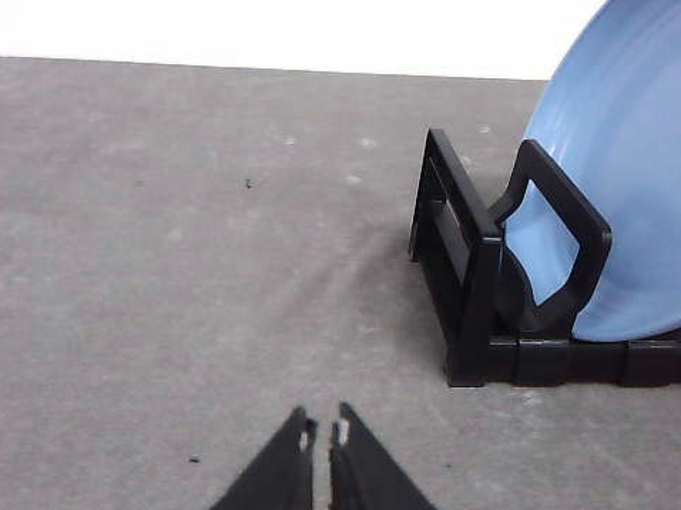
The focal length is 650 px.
How far is pixel <646, 9> from where the picture was taken?
Answer:
35cm
Which one is more distant from the lens: pixel <204, 67> or pixel <432, 315>?
Answer:
Pixel <204, 67>
How far does the camera sit from pixel <591, 94>?
Answer:
38cm
